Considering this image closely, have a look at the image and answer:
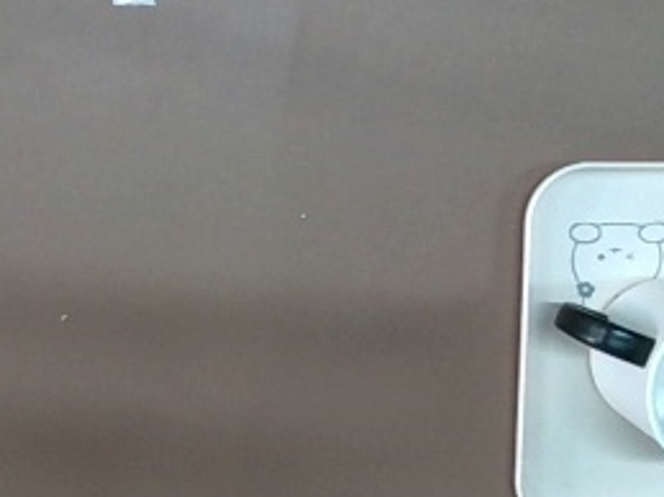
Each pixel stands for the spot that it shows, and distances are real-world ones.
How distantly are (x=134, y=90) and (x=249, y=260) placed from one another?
114 mm

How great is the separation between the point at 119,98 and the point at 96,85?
0.047ft

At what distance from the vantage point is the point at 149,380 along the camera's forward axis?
1.838ft

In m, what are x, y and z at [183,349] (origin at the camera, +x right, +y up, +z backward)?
(-0.085, -0.057, -0.561)

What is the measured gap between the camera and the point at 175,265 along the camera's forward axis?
55.4 centimetres

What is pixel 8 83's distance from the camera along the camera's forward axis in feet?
1.722

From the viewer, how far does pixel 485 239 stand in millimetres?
583

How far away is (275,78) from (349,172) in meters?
0.068

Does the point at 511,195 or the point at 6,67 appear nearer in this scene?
the point at 6,67

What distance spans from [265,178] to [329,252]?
0.183ft

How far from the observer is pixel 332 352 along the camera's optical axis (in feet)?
1.891

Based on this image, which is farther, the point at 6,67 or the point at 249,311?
the point at 249,311

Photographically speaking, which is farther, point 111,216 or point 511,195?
point 511,195

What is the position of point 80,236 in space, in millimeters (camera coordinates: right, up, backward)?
(-140, 6, -543)

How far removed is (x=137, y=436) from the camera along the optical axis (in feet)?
1.848

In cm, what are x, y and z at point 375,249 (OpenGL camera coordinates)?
(2.3, 0.0, -57.3)

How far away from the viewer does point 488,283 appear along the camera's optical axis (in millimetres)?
587

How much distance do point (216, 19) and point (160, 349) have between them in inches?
7.39

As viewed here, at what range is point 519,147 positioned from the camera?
57.9 cm

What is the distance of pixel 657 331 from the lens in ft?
1.750

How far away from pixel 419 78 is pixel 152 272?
0.185m
